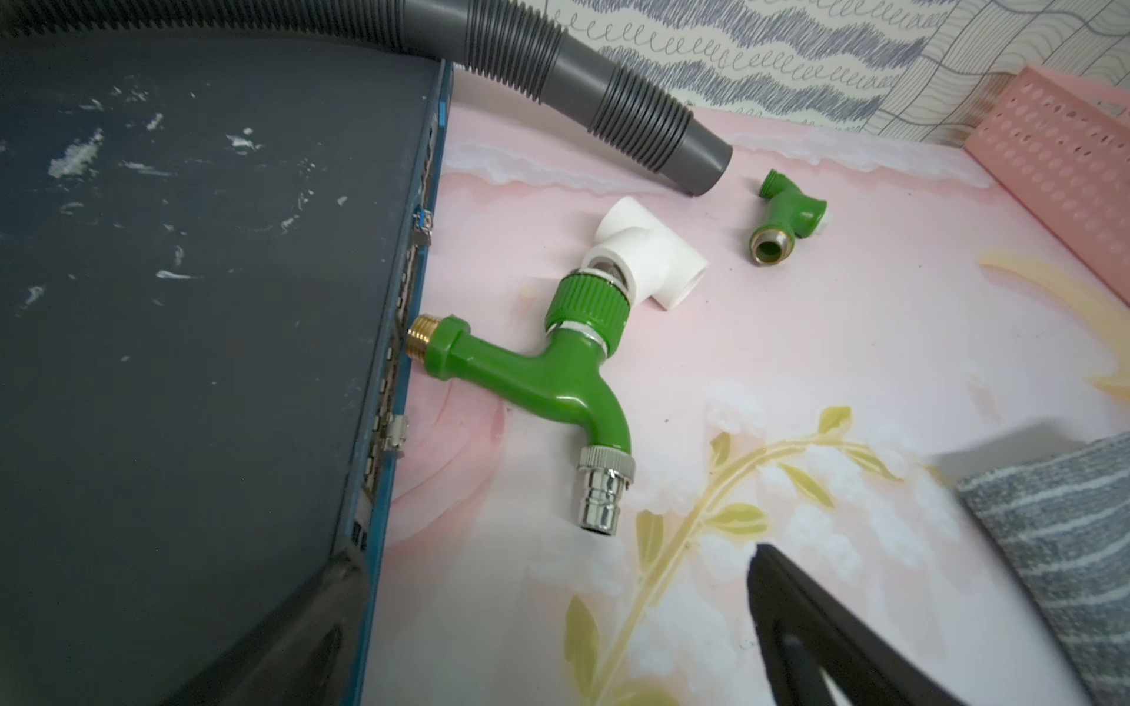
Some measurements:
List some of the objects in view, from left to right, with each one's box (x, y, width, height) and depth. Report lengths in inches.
gray corrugated hose: [0, 0, 732, 195], 10.2 in
dark gray case: [0, 32, 443, 674], 6.0 in
green faucet: [406, 269, 229, 266], 7.2 in
white pipe tee: [581, 197, 128, 112], 8.4 in
green pipe fitting: [749, 170, 78, 95], 11.4 in

